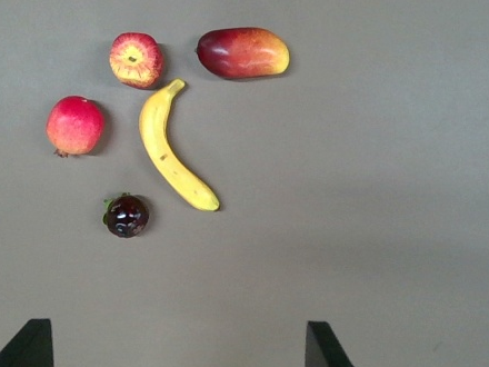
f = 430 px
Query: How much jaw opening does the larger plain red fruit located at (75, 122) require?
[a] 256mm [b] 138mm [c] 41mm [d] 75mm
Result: d
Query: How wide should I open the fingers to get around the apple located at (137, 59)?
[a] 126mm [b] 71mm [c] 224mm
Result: b
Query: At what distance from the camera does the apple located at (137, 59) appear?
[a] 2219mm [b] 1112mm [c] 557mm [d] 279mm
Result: c
